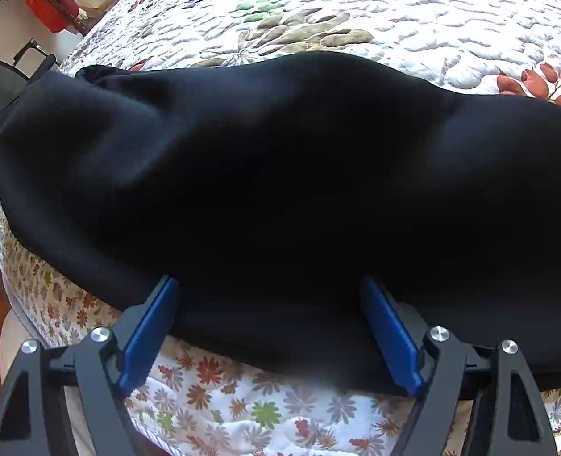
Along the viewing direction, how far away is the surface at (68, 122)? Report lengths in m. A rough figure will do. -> 0.15 metres
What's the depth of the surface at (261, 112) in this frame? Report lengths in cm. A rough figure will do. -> 11 centimetres
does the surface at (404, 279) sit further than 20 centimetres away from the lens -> No
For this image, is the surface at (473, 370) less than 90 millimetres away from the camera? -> Yes
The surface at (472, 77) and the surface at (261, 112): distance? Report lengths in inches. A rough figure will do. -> 5 inches
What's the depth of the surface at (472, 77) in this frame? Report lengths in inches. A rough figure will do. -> 4 inches
